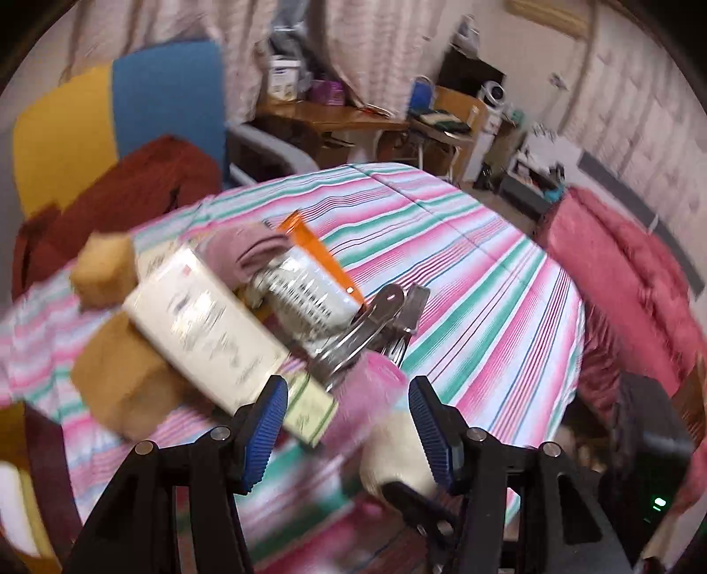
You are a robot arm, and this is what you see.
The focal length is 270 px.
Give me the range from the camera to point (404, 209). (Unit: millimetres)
~427 millimetres
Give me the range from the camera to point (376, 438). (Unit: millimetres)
~154 millimetres
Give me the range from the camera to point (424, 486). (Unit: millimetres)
~135 millimetres
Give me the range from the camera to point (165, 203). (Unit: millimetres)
~464 millimetres
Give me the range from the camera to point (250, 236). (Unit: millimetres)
~175 millimetres
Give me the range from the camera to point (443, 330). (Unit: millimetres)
~272 millimetres
